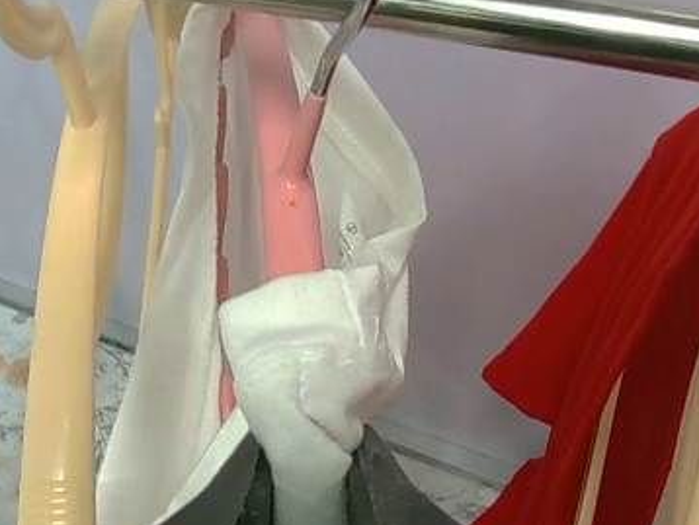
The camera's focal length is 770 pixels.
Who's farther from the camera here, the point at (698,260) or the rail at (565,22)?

The point at (698,260) is the more distant one.

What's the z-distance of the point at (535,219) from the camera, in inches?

About 19.8 in from the camera.

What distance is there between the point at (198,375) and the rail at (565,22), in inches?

The distance is about 4.2 in.

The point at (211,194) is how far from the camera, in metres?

Around 0.182 m.

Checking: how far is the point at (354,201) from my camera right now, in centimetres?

Its depth is about 17.2 cm.

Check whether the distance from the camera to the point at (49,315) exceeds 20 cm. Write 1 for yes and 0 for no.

0

